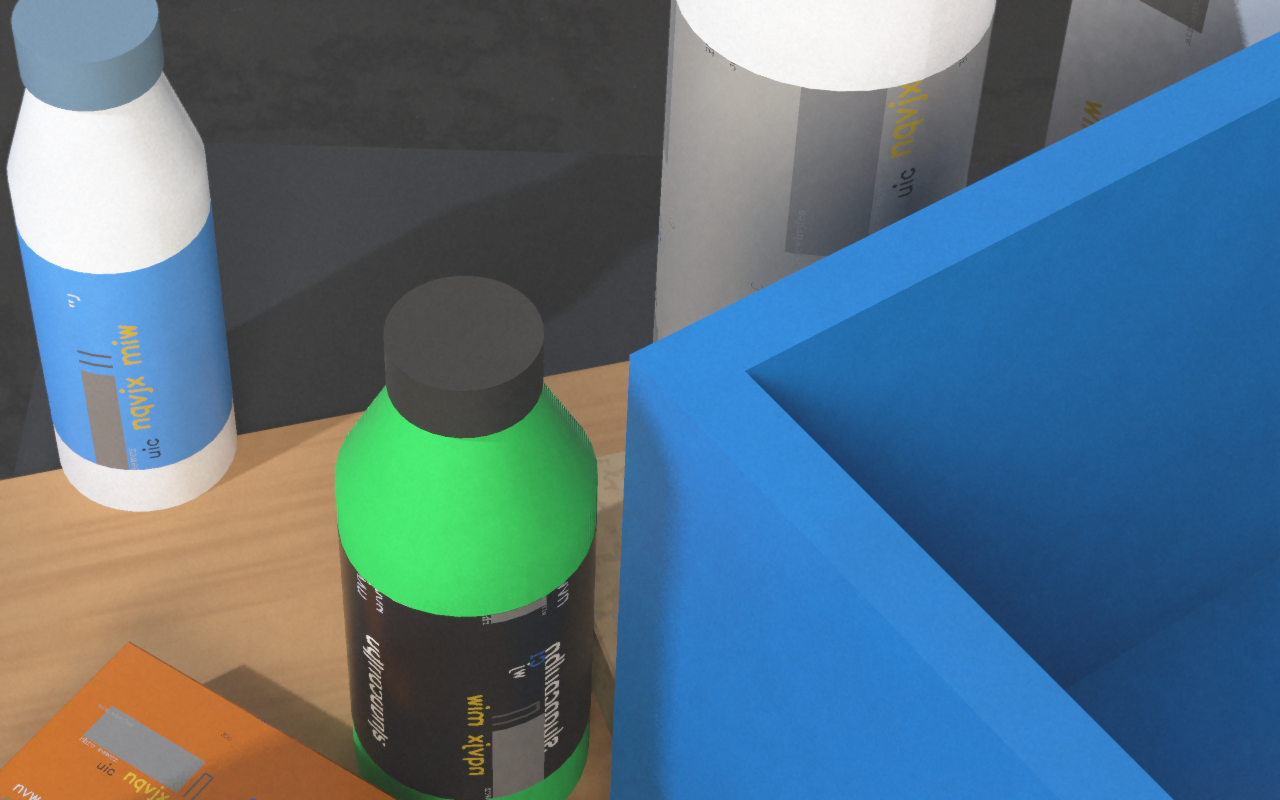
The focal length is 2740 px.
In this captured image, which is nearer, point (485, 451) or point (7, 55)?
point (485, 451)

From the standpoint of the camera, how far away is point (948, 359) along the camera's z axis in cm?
49.2

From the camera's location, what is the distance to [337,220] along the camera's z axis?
2.371 ft

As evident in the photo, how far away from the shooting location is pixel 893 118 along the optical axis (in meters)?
0.570

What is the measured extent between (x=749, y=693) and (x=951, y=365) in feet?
0.234

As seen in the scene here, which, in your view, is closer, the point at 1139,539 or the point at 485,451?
the point at 485,451

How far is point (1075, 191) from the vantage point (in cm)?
48.5

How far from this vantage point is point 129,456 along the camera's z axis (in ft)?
2.082

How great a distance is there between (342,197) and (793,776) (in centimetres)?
30.3

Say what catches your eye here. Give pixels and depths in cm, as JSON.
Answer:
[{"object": "bottle", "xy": [468, 557], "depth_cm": 52.2}]

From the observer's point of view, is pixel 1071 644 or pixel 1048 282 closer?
pixel 1048 282

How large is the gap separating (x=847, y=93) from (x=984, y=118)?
1.260m

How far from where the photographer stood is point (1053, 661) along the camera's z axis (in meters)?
0.605

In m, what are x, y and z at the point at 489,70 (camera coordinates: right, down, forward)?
(-0.100, -0.219, 1.819)

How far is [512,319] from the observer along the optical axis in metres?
0.514

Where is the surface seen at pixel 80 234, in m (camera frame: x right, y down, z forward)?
(-0.119, -0.035, 0.582)

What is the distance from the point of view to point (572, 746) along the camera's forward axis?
58.6 cm

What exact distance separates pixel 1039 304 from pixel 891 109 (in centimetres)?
8.4
